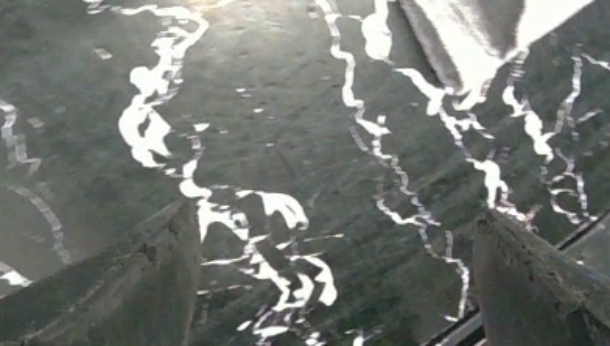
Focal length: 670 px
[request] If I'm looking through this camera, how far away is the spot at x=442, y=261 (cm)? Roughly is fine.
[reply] 37 centimeters
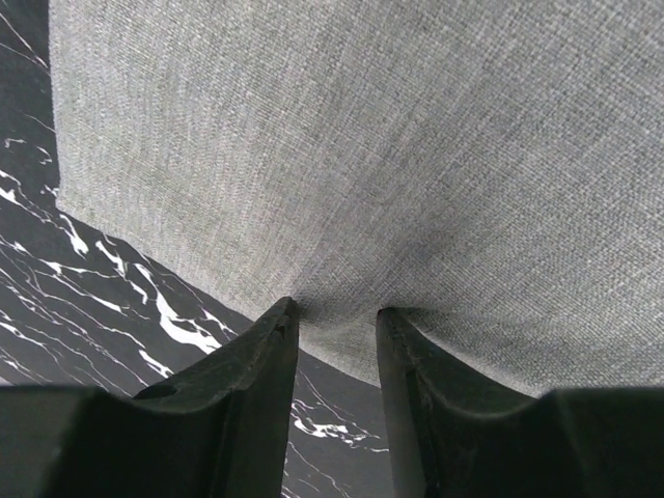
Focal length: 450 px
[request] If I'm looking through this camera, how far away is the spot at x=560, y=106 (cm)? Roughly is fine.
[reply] 9 centimeters
